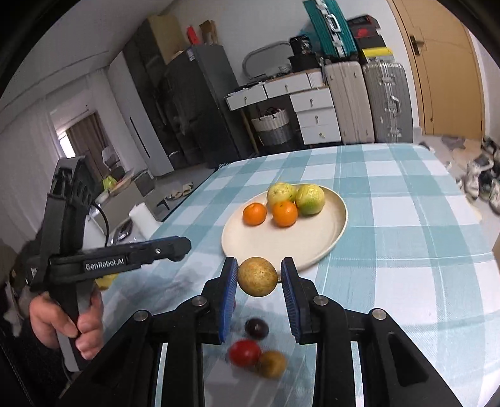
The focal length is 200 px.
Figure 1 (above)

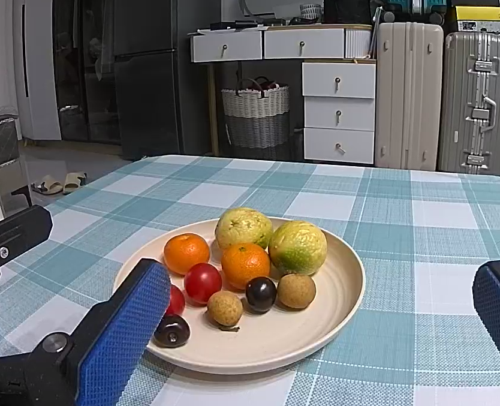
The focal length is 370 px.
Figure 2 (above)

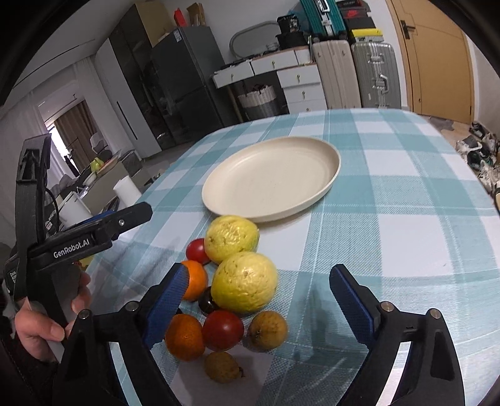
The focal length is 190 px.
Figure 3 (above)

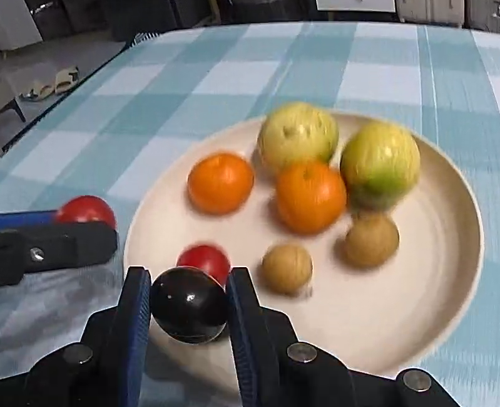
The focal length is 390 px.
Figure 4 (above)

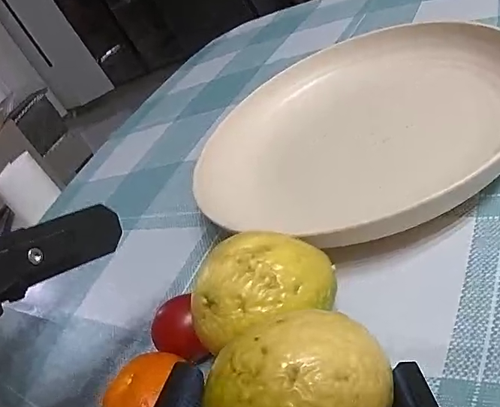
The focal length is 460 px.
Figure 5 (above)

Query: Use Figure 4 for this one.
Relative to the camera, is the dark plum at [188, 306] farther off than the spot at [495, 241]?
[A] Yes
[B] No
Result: B
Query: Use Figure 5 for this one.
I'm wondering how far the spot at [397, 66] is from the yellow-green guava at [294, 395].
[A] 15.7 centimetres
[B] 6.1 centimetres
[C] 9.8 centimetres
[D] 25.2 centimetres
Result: D
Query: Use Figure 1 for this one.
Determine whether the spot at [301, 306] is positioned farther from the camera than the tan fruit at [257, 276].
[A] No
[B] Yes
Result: A
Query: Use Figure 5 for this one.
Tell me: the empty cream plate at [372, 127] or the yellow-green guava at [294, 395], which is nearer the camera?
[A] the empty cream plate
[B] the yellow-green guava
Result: B
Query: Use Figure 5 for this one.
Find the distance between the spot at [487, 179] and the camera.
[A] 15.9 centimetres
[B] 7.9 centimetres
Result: A
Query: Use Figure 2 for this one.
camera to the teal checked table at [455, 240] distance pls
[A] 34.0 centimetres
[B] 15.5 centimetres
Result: A
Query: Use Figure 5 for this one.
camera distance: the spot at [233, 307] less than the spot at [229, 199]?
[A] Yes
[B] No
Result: A
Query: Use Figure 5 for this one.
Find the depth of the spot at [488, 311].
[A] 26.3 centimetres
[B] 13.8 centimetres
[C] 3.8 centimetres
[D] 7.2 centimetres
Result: B
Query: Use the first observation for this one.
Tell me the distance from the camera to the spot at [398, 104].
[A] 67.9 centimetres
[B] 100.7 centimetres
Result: B
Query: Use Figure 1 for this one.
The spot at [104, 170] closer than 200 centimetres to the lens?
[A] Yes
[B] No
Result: B
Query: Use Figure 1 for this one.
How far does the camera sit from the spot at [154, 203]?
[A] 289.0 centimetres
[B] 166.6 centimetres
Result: B
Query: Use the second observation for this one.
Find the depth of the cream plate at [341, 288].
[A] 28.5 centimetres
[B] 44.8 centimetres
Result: A
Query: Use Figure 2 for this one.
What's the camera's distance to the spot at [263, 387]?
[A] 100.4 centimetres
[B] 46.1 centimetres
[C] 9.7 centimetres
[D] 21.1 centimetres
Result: D
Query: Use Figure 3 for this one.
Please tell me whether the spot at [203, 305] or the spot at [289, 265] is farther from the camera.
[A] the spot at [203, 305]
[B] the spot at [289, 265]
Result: B
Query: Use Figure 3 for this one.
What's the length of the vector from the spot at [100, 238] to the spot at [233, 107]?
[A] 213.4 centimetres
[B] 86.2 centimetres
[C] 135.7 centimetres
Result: A
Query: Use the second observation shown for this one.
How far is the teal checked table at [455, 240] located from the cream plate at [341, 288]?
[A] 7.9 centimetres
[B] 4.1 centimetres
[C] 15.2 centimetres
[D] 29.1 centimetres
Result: C
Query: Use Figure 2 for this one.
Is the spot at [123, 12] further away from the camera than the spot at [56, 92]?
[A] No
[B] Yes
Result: A
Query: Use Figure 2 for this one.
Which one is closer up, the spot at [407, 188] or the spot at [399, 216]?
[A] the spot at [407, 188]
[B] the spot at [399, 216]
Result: B
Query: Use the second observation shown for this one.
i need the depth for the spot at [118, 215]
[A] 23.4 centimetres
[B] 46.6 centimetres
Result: B
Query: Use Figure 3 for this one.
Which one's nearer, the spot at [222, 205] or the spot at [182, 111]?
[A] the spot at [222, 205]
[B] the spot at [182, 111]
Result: A
